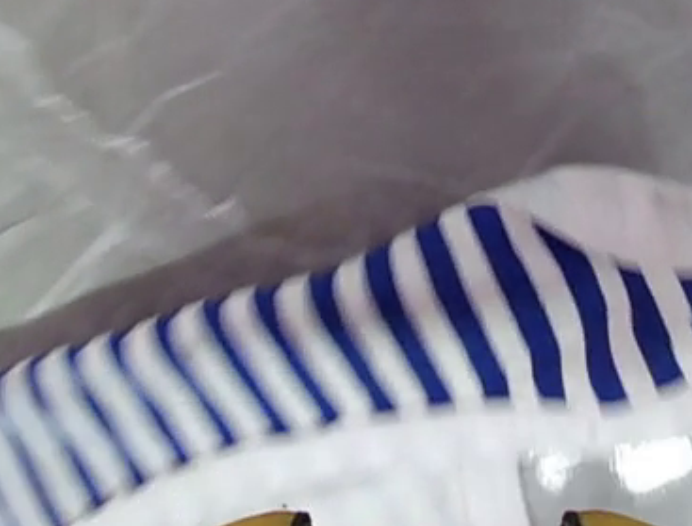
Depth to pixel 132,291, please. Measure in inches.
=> around 5.3 inches
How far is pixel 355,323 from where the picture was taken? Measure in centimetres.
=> around 12.8 centimetres
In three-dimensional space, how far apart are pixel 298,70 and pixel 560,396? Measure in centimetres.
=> around 6.9 centimetres
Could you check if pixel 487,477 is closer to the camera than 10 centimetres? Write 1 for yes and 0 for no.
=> 0
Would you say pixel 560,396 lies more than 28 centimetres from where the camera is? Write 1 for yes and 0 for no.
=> 0
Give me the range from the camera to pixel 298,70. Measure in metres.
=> around 0.121 metres
